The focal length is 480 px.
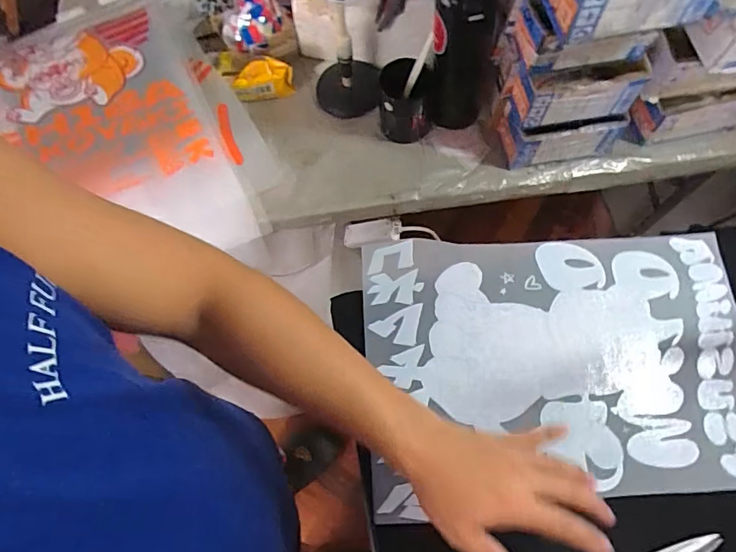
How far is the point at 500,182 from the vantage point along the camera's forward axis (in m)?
0.73

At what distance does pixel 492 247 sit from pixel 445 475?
10.42 inches

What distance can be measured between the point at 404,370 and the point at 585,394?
184 millimetres

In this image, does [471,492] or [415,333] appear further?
[415,333]

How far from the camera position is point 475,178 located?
740 mm

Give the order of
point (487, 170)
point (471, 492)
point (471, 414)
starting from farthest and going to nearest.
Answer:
1. point (487, 170)
2. point (471, 414)
3. point (471, 492)

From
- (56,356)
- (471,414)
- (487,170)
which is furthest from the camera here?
(487,170)

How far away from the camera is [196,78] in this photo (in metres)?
0.76

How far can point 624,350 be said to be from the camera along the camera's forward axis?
1.638 ft

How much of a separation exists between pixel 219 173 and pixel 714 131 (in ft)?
2.48

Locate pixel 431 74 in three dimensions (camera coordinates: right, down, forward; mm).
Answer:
(96, -303, 720)

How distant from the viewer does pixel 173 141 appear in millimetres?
669

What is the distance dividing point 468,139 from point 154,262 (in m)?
0.57

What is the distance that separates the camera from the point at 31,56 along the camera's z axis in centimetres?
73.0

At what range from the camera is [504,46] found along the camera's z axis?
2.163 feet

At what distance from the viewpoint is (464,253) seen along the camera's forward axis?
543 millimetres

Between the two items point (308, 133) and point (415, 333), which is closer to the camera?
point (415, 333)

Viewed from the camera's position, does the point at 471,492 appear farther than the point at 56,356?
Yes

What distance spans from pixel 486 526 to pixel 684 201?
977 mm

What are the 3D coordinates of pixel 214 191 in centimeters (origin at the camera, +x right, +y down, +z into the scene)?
(-21.5, -11.9, 66.9)

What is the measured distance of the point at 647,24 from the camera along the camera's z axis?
0.50 meters

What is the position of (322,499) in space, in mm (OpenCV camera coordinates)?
(-128, 622, 1332)

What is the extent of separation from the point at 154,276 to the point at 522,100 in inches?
21.38
